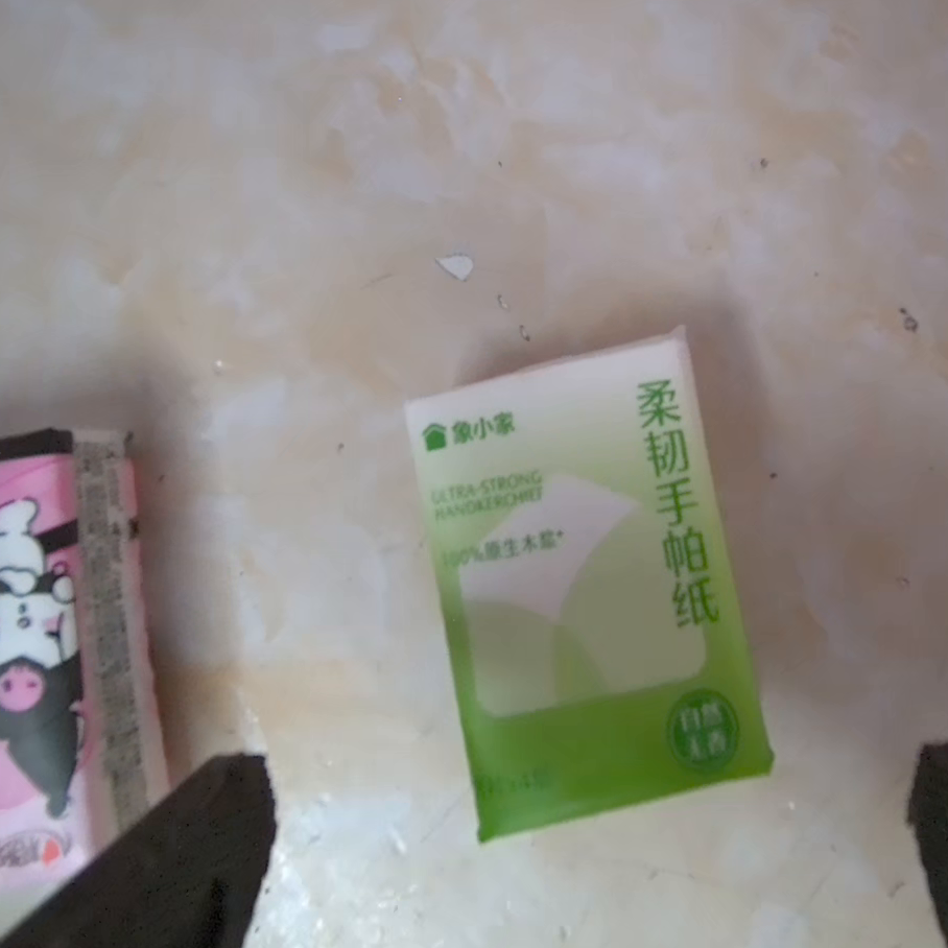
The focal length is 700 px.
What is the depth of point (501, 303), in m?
0.16
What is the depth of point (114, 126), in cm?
16.2
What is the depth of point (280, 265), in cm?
15.7
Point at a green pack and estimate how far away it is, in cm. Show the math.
Pixel: (581, 558)
Opposite edges: (442, 614), (728, 554)
Size in the image = sqrt((728 - 442)^2 + (614 - 554)^2) = 292 px
Physical size ≈ 5.1 cm
Distance = focal length * physical size / size in the image = 700 * 5.1 / 292 = 12.2 cm
